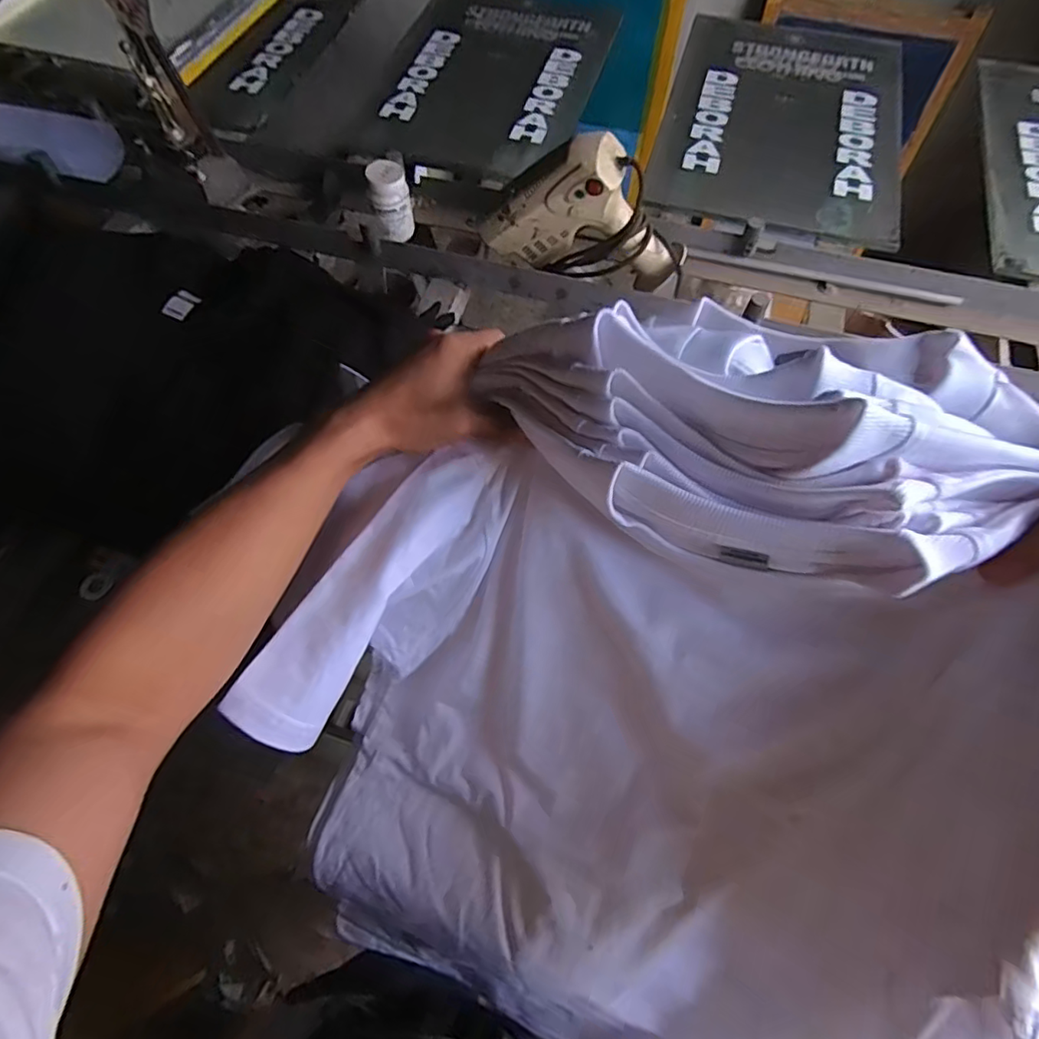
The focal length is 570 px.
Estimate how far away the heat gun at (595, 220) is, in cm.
80.2
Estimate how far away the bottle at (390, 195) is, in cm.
89.2
